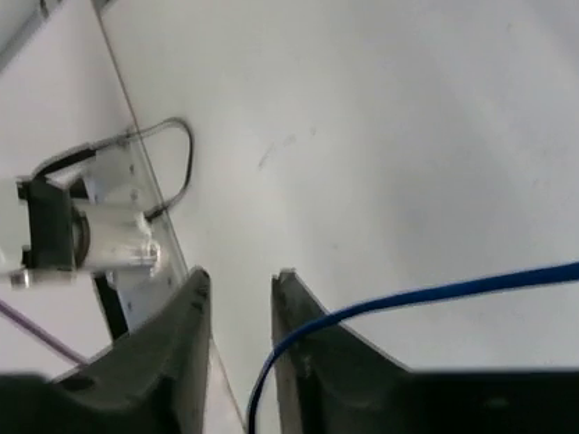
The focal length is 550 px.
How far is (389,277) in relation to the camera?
1.308ft

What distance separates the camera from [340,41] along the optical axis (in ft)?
1.38

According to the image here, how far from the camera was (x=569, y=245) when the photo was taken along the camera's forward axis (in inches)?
13.32

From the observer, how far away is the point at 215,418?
46.9cm

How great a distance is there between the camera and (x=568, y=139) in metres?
0.34

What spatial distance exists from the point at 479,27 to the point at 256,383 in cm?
30.3

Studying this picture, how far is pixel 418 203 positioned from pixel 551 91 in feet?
0.35

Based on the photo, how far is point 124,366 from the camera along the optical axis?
0.263 ft

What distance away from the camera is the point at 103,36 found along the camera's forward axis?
562 mm

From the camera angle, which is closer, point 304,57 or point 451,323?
point 451,323

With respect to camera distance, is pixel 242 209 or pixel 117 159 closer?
pixel 242 209

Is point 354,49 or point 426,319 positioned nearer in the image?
point 426,319

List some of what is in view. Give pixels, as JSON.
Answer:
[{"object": "thin blue cable", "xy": [492, 283]}]

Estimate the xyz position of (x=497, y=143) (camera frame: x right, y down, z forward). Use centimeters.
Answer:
(13.3, -4.7, 36.0)

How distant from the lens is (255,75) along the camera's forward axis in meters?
0.46

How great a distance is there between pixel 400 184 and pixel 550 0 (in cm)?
14.8

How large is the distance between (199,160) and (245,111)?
0.07 m

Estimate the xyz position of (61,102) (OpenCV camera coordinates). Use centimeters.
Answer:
(-25.8, -13.0, 59.6)
